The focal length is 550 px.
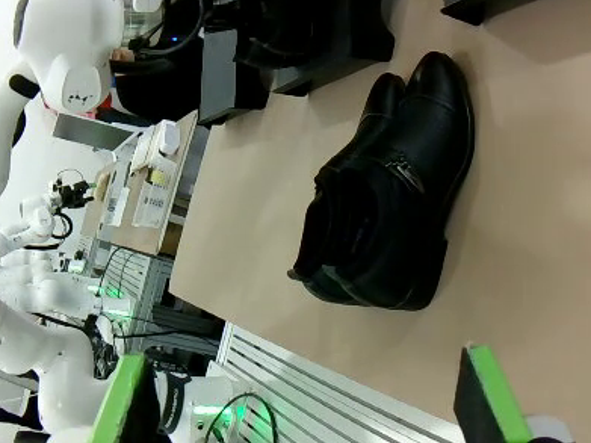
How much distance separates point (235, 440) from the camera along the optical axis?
1.022 meters

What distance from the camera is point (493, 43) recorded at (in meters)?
0.516

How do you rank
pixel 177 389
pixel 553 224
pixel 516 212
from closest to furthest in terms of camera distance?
pixel 553 224 < pixel 516 212 < pixel 177 389

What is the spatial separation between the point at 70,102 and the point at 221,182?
1.785ft

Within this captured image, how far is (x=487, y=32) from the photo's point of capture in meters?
0.529

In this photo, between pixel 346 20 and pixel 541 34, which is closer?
pixel 541 34

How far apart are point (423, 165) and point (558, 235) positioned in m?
0.144

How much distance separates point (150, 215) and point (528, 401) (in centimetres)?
204.3

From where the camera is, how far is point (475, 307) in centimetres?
45.2

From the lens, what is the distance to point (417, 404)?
476 millimetres

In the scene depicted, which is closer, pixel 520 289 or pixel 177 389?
pixel 520 289

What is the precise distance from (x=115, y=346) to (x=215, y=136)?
4.161ft

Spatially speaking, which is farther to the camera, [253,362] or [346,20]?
[253,362]

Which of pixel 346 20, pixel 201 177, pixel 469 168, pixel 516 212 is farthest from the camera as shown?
pixel 201 177

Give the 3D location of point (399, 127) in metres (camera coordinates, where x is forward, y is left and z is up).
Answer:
(0.515, -0.100, 0.090)

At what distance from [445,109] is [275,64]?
31.0 cm

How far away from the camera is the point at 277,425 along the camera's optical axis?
931 millimetres

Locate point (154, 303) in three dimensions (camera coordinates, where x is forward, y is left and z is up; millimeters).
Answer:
(2159, 570, -333)

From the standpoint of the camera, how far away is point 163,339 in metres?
2.131

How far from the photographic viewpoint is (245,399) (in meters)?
1.038

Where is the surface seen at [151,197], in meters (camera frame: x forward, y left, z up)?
(2.286, 0.614, 0.103)

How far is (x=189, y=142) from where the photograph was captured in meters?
2.143

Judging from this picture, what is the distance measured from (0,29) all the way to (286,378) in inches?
203.93
